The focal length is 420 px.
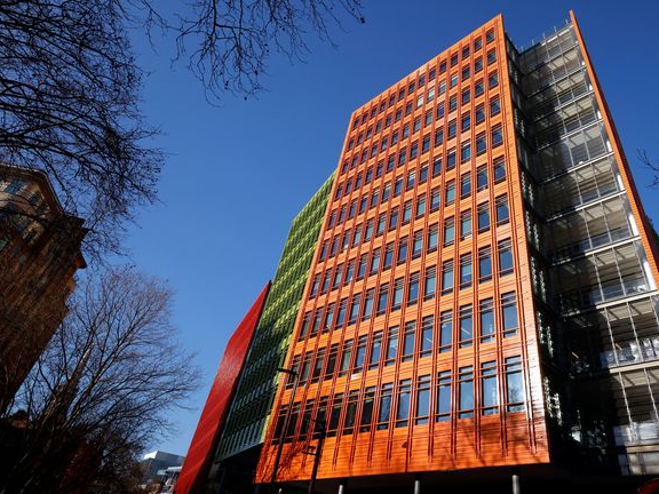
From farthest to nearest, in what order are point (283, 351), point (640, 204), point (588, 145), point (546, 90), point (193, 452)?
1. point (193, 452)
2. point (283, 351)
3. point (546, 90)
4. point (588, 145)
5. point (640, 204)

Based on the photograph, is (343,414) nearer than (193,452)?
Yes

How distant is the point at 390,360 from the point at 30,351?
55.9ft

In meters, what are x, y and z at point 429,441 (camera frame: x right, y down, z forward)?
(4.79, 9.28, 19.43)

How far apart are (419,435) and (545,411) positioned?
245 inches

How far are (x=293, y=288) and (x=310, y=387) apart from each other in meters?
19.4

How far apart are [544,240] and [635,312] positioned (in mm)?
6652

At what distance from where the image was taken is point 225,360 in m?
68.6

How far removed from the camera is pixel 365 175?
4034 centimetres

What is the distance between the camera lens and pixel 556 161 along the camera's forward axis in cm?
2924

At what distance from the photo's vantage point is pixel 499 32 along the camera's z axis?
120 ft

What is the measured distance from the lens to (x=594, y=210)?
24989mm

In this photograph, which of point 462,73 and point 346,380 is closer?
point 346,380

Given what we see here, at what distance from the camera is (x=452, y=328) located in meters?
22.6

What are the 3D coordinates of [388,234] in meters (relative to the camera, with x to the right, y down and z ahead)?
(4.66, -0.93, 32.23)

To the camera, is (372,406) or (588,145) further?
(588,145)

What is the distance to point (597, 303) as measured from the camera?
21309 mm

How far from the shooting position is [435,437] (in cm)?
1938

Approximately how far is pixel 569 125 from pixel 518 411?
23.2 m

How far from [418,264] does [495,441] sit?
12790 mm

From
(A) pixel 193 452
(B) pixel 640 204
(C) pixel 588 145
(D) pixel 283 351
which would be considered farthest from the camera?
(A) pixel 193 452

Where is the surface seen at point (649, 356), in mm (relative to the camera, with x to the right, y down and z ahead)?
(15103, 5172, 18288)

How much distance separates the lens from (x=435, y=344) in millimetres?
22721
